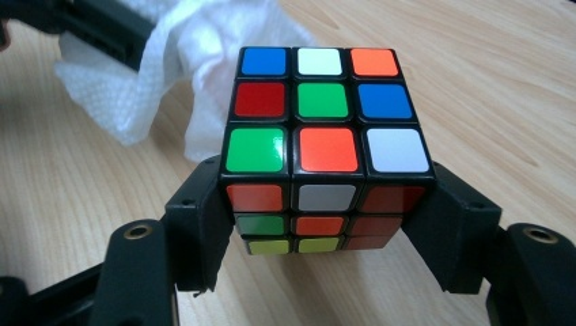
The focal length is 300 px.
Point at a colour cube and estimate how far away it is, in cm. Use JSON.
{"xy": [326, 169], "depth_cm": 6.7}
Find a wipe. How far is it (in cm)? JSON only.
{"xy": [204, 29], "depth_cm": 11.1}
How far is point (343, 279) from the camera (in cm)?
13.5
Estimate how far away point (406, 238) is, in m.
0.14
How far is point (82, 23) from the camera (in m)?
0.11
